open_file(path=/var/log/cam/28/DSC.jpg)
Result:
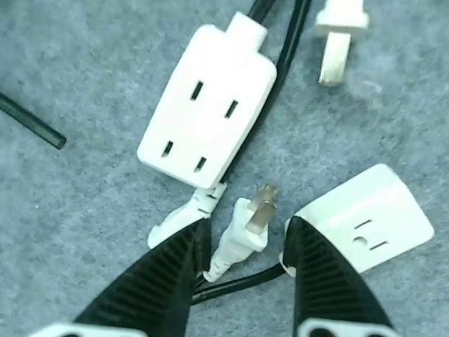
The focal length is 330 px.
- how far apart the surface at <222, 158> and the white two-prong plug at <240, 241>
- 1.3 in.
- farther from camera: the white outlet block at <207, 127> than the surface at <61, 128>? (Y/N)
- N.
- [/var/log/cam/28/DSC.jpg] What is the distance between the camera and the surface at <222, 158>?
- 4.3 in.
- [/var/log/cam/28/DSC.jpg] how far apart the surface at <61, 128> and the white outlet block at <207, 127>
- 2.4 in.
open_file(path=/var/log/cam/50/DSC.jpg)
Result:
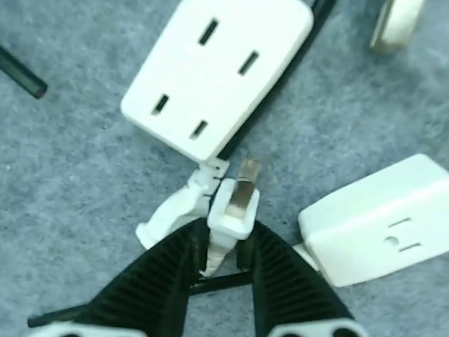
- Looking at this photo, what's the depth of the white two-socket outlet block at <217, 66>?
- 3.1 in.
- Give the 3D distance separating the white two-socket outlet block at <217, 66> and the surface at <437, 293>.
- 5.3 in.
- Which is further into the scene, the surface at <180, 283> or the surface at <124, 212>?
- The surface at <124, 212>.
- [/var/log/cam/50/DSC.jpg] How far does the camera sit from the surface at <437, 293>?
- 5.4 in.
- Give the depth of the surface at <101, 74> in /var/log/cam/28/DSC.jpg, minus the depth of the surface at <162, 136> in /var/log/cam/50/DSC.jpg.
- 1.2 in.
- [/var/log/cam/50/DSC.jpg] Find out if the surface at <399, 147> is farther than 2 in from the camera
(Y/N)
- Y.
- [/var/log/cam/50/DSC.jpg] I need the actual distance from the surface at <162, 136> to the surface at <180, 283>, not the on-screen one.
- 1.7 in.
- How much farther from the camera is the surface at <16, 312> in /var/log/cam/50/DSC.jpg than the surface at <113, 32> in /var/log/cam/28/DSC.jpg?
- 1.6 in.
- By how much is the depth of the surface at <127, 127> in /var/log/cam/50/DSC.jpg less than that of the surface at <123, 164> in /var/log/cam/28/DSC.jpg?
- 0.9 in.
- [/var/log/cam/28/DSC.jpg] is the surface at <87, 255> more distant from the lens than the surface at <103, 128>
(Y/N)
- Y.
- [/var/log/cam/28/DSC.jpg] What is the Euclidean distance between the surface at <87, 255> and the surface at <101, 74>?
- 3.2 in.
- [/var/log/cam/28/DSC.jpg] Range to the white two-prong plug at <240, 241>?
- 4.8 in.
